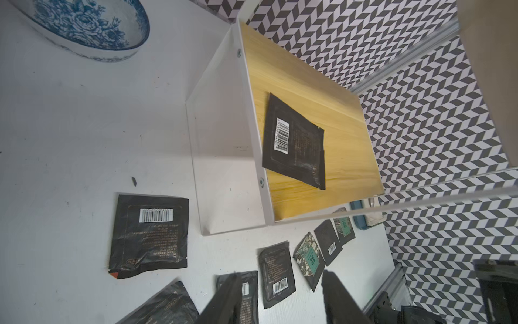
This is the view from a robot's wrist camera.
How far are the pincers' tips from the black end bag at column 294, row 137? 14.4 centimetres.
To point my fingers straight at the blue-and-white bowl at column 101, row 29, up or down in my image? Up.
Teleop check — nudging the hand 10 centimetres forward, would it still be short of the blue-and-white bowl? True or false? True.
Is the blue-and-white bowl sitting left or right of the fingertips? Left.
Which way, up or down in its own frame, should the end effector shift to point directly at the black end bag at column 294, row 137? Up.
